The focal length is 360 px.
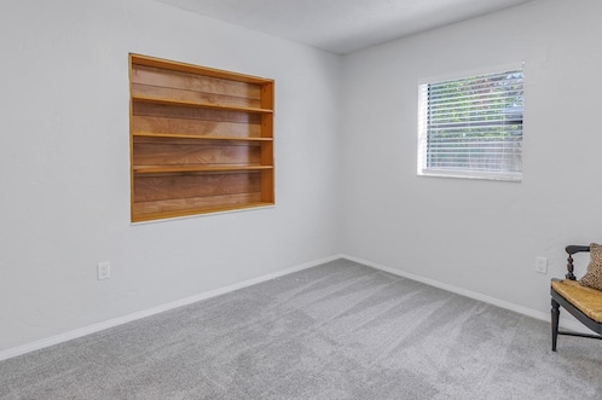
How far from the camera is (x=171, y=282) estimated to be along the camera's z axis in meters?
3.11

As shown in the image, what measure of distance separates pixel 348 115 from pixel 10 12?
306 cm

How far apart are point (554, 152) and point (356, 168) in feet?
6.62

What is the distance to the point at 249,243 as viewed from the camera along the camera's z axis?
3.61m

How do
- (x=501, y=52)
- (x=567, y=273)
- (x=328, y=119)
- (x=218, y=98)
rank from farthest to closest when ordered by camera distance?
(x=328, y=119), (x=218, y=98), (x=501, y=52), (x=567, y=273)

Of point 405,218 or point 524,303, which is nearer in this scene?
point 524,303

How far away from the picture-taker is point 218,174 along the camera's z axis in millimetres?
3530

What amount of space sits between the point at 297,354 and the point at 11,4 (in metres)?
2.82

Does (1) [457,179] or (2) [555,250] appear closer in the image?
(2) [555,250]

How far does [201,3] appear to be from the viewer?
2.82 meters

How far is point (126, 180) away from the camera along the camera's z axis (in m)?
2.81

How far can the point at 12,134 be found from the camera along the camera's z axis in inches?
92.0

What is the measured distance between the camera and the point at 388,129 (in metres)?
3.78

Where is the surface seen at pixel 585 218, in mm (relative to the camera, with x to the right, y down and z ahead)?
(2025, 127, 2498)

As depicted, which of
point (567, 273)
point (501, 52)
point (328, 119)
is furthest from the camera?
point (328, 119)

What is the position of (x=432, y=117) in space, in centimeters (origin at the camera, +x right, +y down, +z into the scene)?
(129, -81, 347)

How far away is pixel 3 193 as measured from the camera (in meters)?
2.34

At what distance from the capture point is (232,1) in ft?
9.13

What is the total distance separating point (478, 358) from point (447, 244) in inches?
49.5

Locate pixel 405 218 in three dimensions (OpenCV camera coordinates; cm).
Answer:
(109, 18, 372)

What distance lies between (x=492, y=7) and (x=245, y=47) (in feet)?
7.04

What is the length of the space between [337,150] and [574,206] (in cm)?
246

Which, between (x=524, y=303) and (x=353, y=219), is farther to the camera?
(x=353, y=219)
